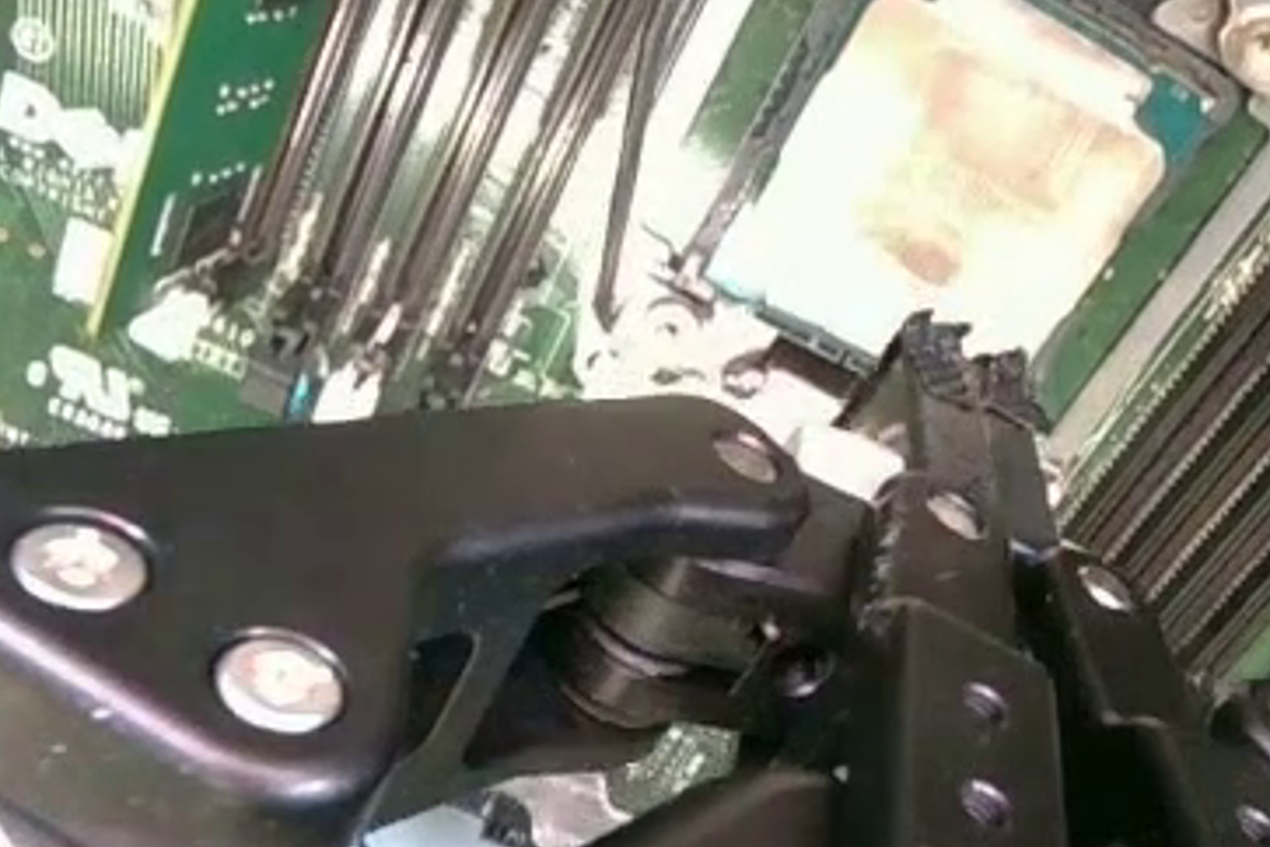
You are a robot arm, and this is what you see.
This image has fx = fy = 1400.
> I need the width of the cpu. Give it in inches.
1.7 in
